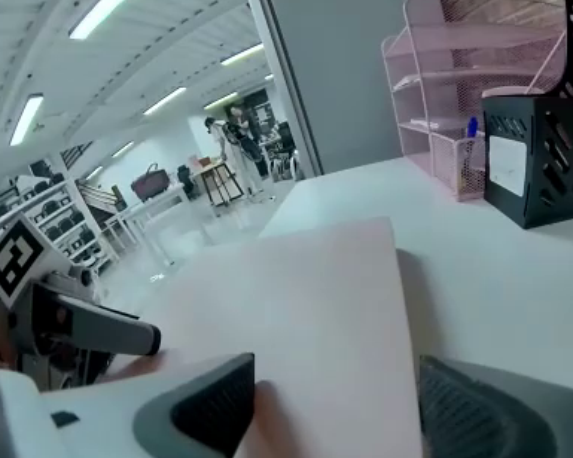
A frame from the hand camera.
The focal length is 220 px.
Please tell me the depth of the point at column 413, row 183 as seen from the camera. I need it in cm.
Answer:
Its depth is about 33.6 cm.
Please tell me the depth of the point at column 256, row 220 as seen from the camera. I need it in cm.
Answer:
Its depth is about 286.1 cm.
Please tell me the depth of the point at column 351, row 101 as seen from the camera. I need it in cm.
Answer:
Its depth is about 62.0 cm.
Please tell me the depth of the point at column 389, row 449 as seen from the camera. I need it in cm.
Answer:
Its depth is about 5.2 cm.
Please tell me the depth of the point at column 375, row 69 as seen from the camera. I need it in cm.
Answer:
Its depth is about 55.7 cm.
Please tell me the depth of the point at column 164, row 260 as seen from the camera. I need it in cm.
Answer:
Its depth is about 283.1 cm.
